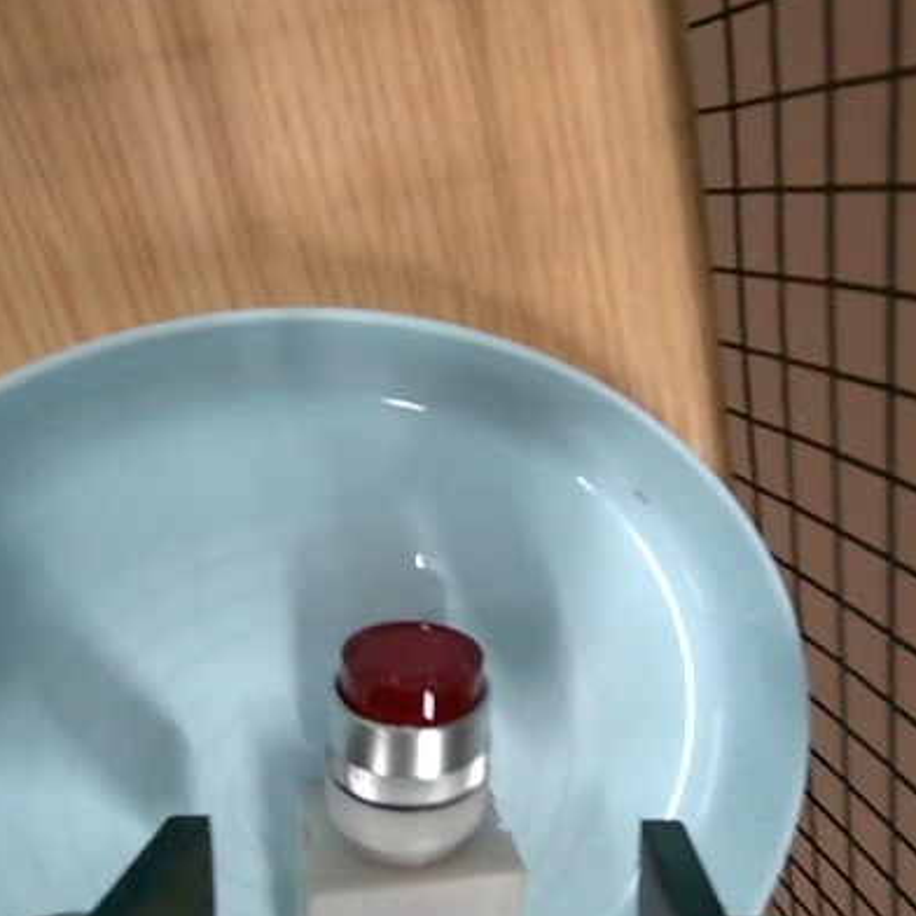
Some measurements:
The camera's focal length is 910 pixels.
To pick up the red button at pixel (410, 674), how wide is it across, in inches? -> Looks like 0.9in.
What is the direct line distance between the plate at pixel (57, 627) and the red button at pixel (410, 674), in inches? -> They're about 2.3in apart.
